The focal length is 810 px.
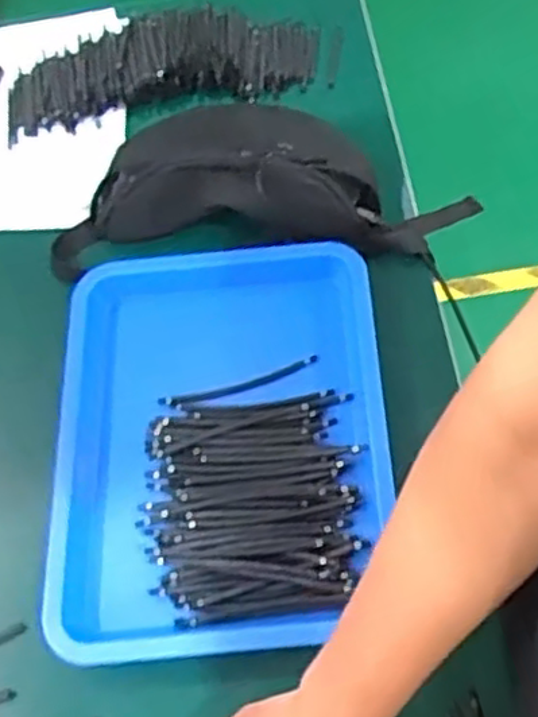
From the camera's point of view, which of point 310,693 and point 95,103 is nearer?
point 310,693

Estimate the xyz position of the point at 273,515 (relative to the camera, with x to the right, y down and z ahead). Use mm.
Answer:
(4, 120, 643)

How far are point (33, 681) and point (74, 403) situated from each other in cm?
21.7

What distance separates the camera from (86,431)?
716 millimetres

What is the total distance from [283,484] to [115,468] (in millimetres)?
145

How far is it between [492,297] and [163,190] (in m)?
0.965

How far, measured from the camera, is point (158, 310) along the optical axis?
758 millimetres

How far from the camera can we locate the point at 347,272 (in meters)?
0.737

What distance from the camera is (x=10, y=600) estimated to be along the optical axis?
0.665 metres

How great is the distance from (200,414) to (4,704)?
251mm

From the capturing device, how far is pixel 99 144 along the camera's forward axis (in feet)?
2.786

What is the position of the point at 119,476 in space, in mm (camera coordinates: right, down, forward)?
(-123, 96, 691)

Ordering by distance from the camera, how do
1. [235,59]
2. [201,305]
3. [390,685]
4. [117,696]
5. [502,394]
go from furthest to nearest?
[235,59] → [201,305] → [117,696] → [390,685] → [502,394]

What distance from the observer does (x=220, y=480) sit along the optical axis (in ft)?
2.186

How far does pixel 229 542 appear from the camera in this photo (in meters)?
0.639

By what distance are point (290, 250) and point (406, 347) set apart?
14.6 centimetres

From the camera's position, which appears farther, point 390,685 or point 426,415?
point 426,415

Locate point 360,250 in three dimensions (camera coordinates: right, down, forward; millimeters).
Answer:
(86, -102, 748)

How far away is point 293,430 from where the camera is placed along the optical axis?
67.9 cm

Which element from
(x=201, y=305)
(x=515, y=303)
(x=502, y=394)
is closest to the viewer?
(x=502, y=394)

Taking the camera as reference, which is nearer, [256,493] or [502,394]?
[502,394]

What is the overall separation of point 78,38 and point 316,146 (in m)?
0.337

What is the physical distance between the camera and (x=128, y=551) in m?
0.655
